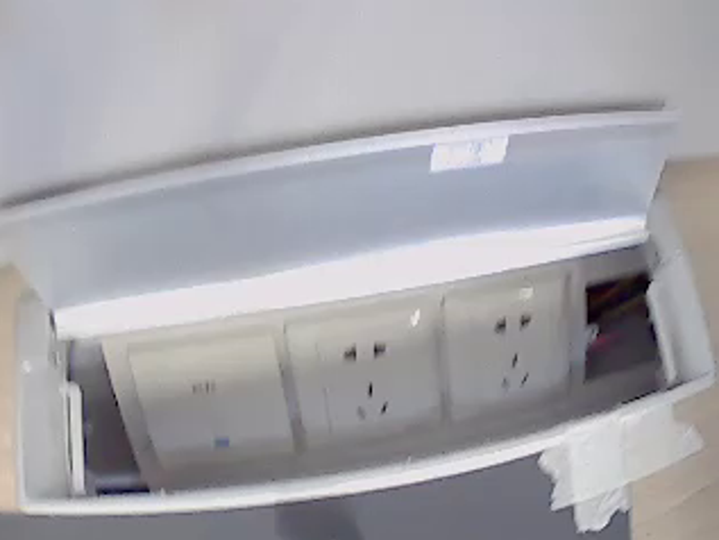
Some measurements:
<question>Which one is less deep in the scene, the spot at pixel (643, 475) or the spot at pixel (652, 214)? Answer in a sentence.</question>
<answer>Between the spot at pixel (643, 475) and the spot at pixel (652, 214), the one more in the foreground is the spot at pixel (643, 475).</answer>
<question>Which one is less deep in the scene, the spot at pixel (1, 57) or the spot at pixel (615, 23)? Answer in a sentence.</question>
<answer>Between the spot at pixel (1, 57) and the spot at pixel (615, 23), the one more in the foreground is the spot at pixel (1, 57).</answer>
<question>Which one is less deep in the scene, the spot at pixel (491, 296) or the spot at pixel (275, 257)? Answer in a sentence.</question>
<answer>Between the spot at pixel (491, 296) and the spot at pixel (275, 257), the one more in the foreground is the spot at pixel (275, 257).</answer>
